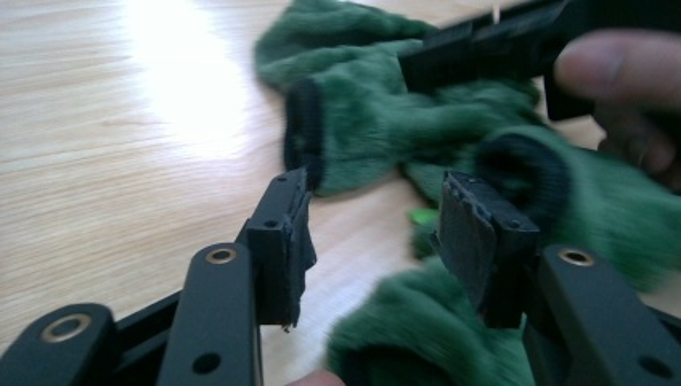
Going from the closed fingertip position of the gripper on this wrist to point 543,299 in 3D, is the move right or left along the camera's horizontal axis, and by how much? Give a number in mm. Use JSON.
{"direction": "right", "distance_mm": 29}

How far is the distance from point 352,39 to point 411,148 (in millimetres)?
97

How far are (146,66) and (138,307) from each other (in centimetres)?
14.7

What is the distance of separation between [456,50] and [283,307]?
140 mm

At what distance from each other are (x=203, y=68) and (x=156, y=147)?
7.1 cm

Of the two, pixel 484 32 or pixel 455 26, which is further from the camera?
pixel 455 26

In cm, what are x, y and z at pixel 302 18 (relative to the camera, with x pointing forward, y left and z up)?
(21.5, 2.4, 10.8)

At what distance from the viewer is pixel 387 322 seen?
0.303ft

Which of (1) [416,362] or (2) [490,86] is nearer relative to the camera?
(1) [416,362]

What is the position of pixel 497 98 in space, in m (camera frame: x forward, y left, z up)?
(0.170, -0.076, 0.046)

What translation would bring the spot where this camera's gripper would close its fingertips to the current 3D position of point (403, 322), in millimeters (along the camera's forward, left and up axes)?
(-23, -7, -26)

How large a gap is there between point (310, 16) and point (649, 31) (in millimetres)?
166

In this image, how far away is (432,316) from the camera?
0.089 meters

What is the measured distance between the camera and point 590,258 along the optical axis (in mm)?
67

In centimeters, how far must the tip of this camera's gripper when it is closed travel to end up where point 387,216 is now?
4.9

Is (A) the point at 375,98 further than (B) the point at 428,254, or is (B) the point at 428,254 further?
(A) the point at 375,98

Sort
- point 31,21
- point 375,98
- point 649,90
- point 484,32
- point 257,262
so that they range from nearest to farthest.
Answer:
point 257,262, point 649,90, point 484,32, point 375,98, point 31,21

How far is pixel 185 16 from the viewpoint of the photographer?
245 mm

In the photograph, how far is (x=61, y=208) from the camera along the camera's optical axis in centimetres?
13.4

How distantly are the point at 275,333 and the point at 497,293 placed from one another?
0.076 metres

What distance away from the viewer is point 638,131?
147 mm

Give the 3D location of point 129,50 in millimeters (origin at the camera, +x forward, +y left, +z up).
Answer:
(207, 127, 85)

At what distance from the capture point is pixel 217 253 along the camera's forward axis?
69 millimetres

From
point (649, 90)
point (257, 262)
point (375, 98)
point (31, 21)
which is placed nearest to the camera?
point (257, 262)

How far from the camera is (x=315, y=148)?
0.506 feet

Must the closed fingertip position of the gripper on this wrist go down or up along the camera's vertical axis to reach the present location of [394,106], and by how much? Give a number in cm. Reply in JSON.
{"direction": "up", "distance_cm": 5.0}

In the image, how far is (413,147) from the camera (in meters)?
0.168
